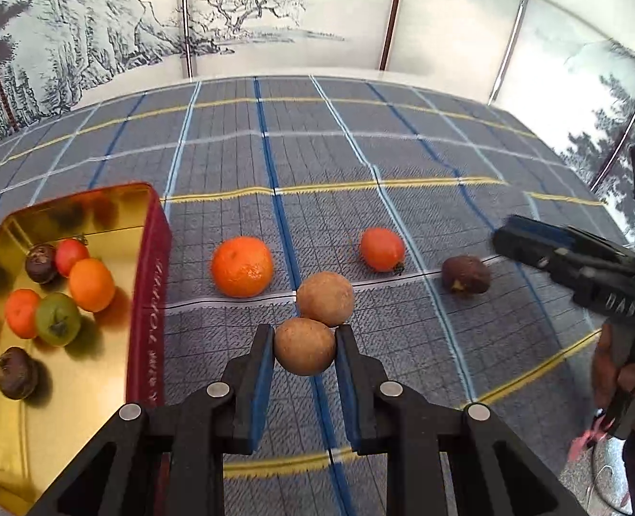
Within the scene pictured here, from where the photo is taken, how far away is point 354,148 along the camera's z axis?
1.074 ft

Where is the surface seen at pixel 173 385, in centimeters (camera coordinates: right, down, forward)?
(-8.7, 7.8, 15.3)

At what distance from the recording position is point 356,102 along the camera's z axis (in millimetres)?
421

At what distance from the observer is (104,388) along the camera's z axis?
0.462 feet

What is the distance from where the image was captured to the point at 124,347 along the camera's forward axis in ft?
0.528

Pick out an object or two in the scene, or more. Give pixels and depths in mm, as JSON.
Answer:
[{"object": "round brown fruit", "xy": [306, 346], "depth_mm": 104}]

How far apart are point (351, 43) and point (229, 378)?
2.551ft

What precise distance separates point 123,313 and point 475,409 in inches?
8.38

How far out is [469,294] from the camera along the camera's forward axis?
0.219 metres

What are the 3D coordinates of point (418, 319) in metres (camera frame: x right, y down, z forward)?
(0.074, 0.044, 0.202)

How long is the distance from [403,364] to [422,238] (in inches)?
4.67

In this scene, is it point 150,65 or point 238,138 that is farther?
point 150,65

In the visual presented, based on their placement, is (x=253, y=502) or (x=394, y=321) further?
(x=394, y=321)

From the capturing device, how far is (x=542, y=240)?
0.456 feet

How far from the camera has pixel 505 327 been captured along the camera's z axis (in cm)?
20.2

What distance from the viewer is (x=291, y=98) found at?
40.3 centimetres

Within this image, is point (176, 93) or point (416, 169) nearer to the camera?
point (416, 169)

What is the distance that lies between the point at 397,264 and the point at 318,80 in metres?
0.420
